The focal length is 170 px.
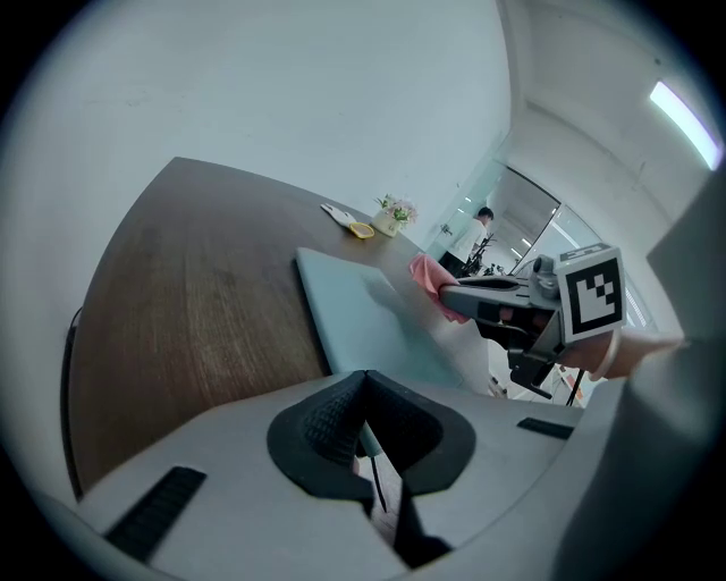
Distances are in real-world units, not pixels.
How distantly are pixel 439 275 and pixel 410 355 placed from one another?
105 millimetres

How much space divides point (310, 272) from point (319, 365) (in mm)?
105

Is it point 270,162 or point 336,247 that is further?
point 270,162

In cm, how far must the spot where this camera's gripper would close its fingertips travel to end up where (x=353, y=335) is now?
5.1

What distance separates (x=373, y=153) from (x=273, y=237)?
74.8cm

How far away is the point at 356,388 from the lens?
0.304ft

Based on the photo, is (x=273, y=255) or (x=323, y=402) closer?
(x=323, y=402)

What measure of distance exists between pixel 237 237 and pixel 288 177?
512 millimetres

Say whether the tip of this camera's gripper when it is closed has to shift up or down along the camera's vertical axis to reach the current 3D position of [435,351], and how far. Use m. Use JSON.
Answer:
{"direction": "down", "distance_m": 0.029}

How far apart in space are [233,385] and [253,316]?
0.06m

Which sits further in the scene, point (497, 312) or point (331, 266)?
point (331, 266)

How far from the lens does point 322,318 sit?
15.2 centimetres

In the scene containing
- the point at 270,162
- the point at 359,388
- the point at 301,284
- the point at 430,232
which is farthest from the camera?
the point at 430,232

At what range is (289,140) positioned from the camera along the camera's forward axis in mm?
447

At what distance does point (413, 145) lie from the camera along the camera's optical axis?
2.565 ft

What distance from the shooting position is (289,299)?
164 mm

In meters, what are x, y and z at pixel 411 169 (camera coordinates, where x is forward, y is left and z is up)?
(0.909, -0.279, 0.729)

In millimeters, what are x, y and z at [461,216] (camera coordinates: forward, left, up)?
(1852, -1168, 886)

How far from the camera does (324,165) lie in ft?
1.96

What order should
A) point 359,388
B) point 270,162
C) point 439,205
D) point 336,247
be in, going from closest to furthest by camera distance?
point 359,388
point 336,247
point 270,162
point 439,205

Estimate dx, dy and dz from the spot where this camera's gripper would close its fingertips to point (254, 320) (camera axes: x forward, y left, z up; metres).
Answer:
(0.015, 0.099, 0.027)

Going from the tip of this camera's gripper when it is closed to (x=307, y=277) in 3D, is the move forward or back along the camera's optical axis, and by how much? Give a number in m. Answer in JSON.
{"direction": "forward", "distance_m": 0.073}

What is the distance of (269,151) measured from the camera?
1.419ft

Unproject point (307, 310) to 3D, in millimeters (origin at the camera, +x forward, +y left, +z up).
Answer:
(166, 58, -22)

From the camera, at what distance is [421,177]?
3.349ft

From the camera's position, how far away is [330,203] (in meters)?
0.64

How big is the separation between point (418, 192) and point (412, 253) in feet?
2.30
